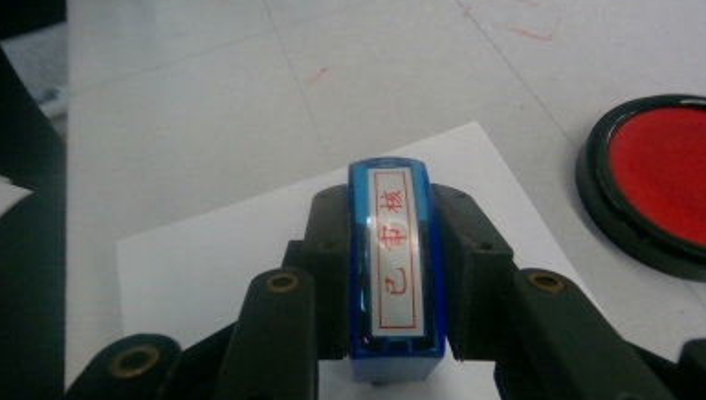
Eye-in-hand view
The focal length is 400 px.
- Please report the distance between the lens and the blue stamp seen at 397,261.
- 8.3 centimetres
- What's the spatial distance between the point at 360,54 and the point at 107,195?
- 12.7 centimetres
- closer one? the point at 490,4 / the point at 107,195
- the point at 107,195
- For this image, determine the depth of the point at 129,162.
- 17.1 centimetres
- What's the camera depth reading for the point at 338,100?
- 17.7 centimetres
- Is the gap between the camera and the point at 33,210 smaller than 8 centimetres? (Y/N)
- N
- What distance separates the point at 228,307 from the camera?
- 13.7 centimetres
